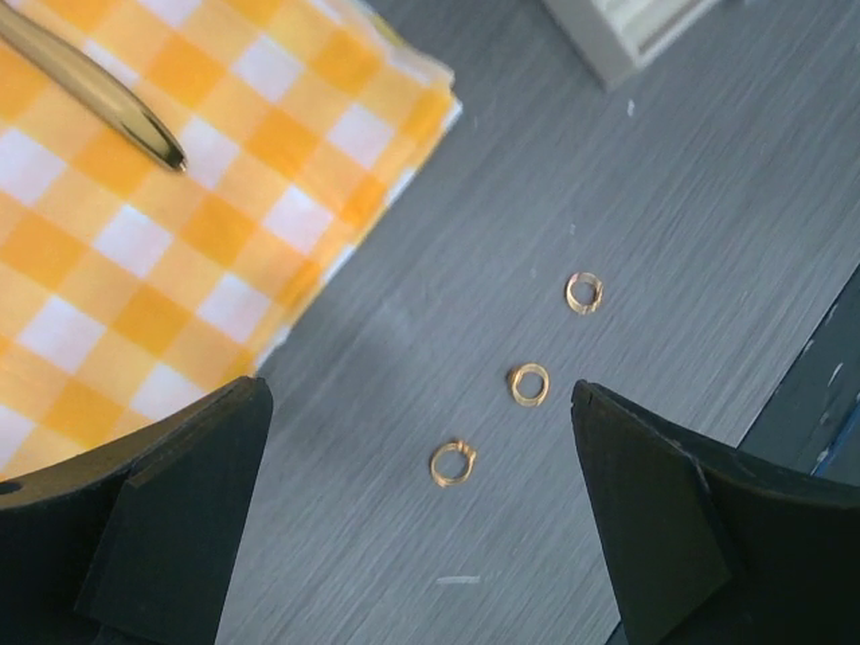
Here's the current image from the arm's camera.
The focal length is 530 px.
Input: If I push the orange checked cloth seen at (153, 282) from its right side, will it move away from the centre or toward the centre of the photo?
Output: Away from the centre
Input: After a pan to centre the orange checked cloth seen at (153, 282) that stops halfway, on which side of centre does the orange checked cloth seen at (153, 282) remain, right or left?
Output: Left
